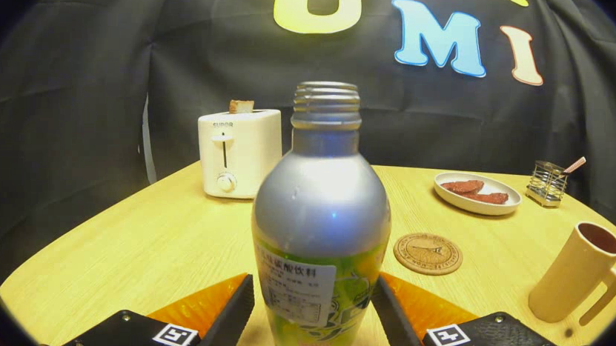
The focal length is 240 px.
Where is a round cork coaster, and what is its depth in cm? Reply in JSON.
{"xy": [428, 253], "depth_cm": 25.9}
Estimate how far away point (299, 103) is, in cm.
9.0
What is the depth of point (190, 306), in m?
0.10
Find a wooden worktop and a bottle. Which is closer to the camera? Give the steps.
Wooden worktop: at (131, 255), depth ~ 22.5 cm
Bottle: at (320, 226), depth ~ 8.5 cm
Depths: 8.5 < 22.5
Answer: bottle
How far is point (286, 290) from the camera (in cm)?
9.8
